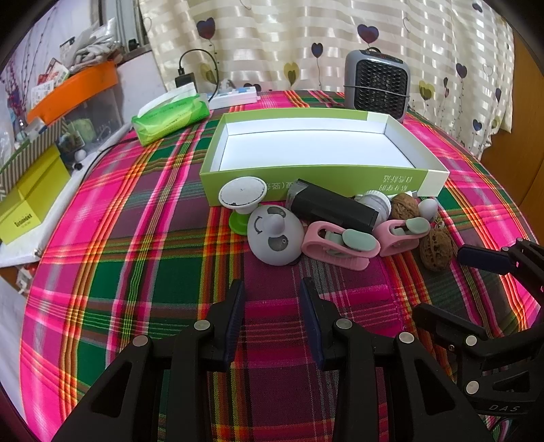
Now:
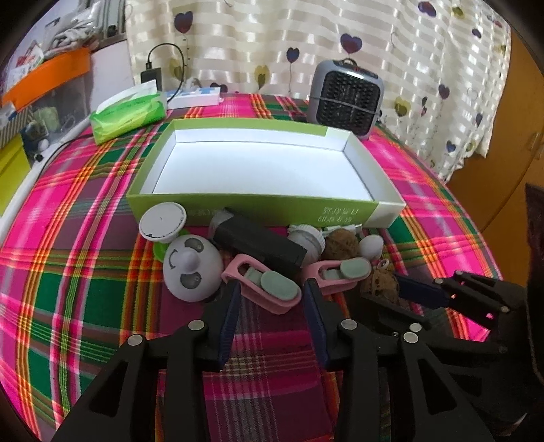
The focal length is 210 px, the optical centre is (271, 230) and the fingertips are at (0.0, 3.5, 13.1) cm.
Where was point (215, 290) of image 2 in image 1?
[298, 255]
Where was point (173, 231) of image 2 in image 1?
[257, 199]
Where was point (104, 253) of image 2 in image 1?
[173, 234]
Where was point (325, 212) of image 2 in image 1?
[385, 180]
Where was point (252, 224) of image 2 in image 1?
[327, 191]
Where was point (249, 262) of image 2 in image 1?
[326, 227]
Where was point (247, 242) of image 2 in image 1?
[325, 207]
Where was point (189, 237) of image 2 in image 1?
[270, 206]
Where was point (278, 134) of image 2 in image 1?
[322, 121]
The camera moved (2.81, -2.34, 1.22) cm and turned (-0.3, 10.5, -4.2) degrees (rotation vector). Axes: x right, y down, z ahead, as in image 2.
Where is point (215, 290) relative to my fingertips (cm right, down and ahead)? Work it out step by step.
Match in image 1: (298, 255)
Lens distortion: too large to triangulate
Estimated depth ≈ 12.7 cm
Right of the camera ≈ -3.6 cm
Down from the camera ≈ 3.8 cm
Offset = (right, down, depth) - fingertips = (-3.6, 3.8, 12.7) - (0.0, 3.5, 13.1) = (-3.6, 0.3, -0.4) cm
Would closing now pinch that exact spot? maybe
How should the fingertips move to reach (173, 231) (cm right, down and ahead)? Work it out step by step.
Match in image 1: (257, 199)
Lens distortion: too large to triangulate
Estimated depth ≈ 11.9 cm
Right of the camera ≈ -6.0 cm
Down from the camera ≈ 0.0 cm
Offset = (right, down, depth) - fingertips = (-6.0, 0.0, 11.9) - (0.0, 3.5, 13.1) = (-6.0, -3.5, -1.2) cm
Would closing now pinch that exact spot? no
